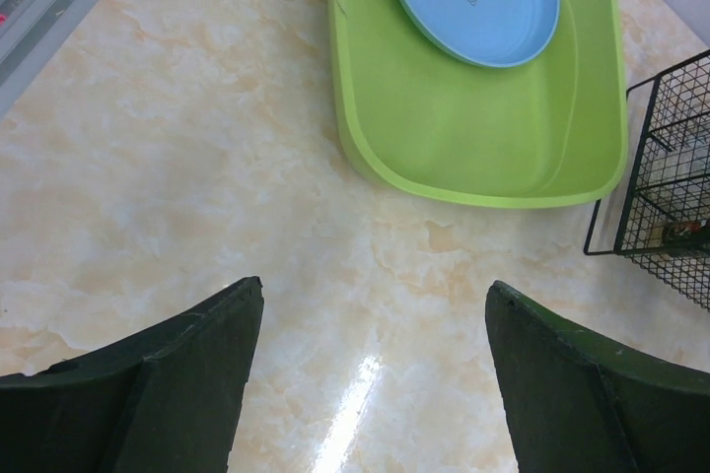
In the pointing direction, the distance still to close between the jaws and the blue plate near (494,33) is 35.2 cm.
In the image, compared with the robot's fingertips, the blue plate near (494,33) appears higher.
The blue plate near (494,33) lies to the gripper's right.
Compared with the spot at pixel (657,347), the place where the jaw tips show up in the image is higher.
